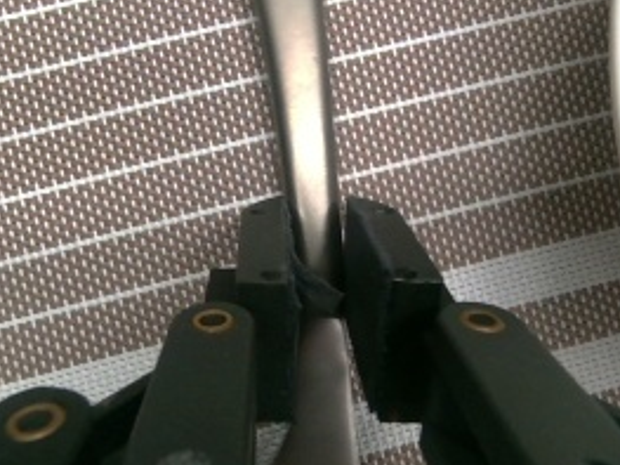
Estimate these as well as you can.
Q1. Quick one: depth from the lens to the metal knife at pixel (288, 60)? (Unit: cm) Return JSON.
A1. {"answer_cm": 9.6}

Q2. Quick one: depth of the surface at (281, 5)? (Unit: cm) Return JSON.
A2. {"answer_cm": 9.6}

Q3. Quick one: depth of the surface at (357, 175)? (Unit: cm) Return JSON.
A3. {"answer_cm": 10.9}

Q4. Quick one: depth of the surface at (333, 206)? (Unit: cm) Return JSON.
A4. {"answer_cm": 9.9}

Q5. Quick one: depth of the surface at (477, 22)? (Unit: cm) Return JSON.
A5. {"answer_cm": 11.7}

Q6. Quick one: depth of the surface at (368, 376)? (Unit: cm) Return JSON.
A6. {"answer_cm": 8.4}

